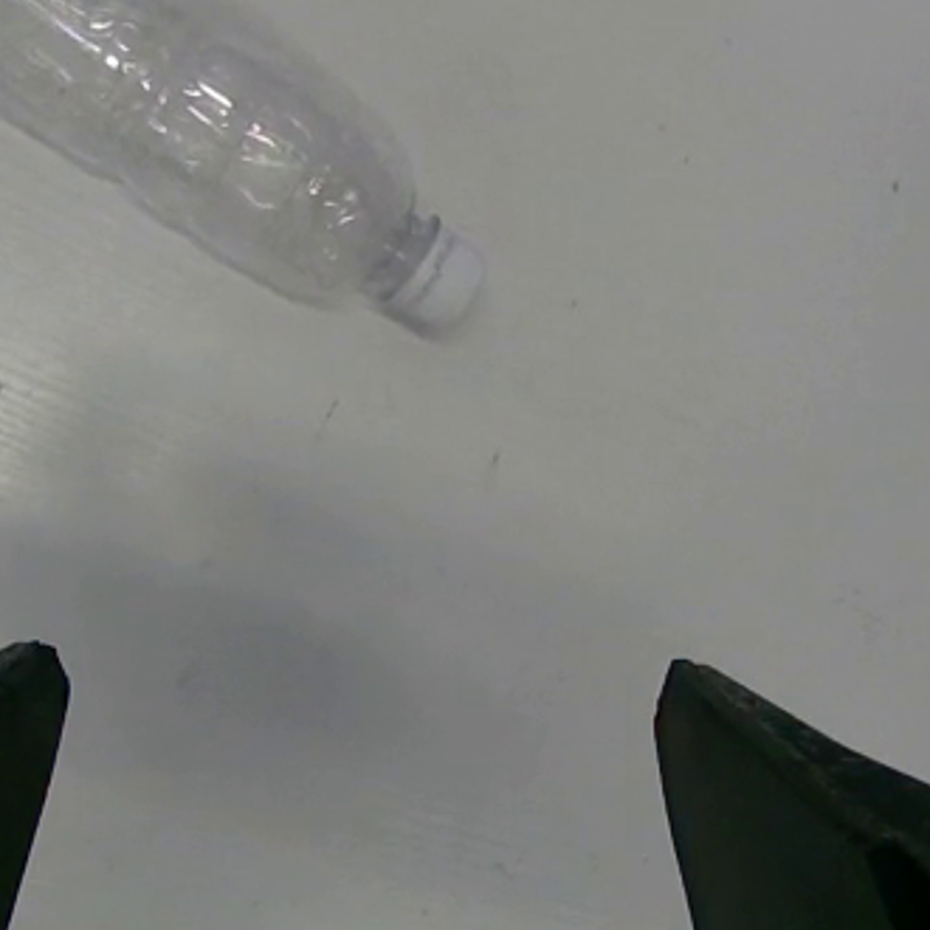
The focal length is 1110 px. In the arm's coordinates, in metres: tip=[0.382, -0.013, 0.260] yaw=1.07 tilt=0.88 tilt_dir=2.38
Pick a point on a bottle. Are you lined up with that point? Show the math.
Bottle: pixel (46, 9)
Spot straight below the gripper: (175, 568)
Gap right in the picture ≈ -0.042 m
Gap up in the picture ≈ 0.165 m
Picture right, in the arm's axes = (cos(yaw), sin(yaw)) = (cos(1.07), sin(1.07)) = (0.480, 0.877)
Picture up, in the arm's axes = (-sin(yaw), cos(yaw)) = (-0.877, 0.480)
Move = gap right * picture right + gap up * picture up = -0.042 * (0.480, 0.877) + 0.165 * (-0.877, 0.480) = (-0.165, 0.042) m
New position = tip + move = (0.382, -0.013) + (-0.165, 0.042) = (0.217, 0.029) m
Length of the move = sqrt((-0.165)^2 + 0.042^2) = 0.170 m
Lined up (within 0.02 m)? 0.170 >= 0.02, so no
